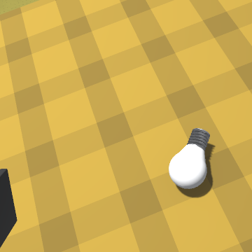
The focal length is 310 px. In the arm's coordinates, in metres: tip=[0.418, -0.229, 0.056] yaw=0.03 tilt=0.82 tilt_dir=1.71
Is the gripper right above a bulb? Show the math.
Bulb: pixel (190, 161)
Spot straight below the gripper: (163, 224)
Gap right in the image ≈ 0.020 m
Gap up in the image ≈ 0.029 m
Image right, in the arm's axes = (cos(yaw), sin(yaw)) = (cos(0.03), sin(0.03)) = (1.000, 0.030)
Image up, in the arm's axes = (-sin(yaw), cos(yaw)) = (-0.030, 1.000)
Move = gap right × image right + gap up × image up = 0.020 × (1.000, 0.030) + 0.029 × (-0.030, 1.000) = (0.019, 0.030) m
Goal = tip + move = (0.418, -0.229) + (0.019, 0.030) = (0.437, -0.199) m
Distance to move = √(0.019² + 0.030²) = 0.036 m
Lined up (within 0.02 m)? 0.036 ≥ 0.02, so no
